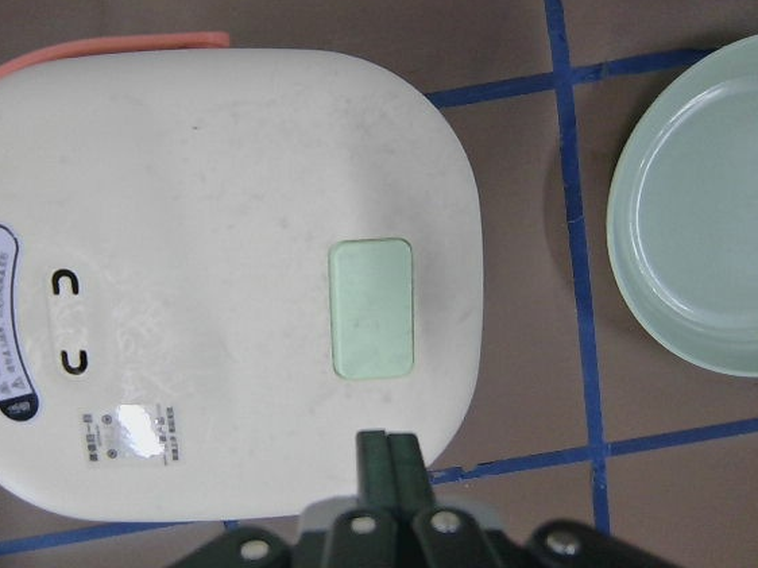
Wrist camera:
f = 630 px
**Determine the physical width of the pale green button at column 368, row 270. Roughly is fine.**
Roughly 25 millimeters.

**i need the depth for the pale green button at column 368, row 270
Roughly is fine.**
That's 192 millimeters.

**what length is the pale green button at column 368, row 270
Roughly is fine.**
It's 44 millimeters long.

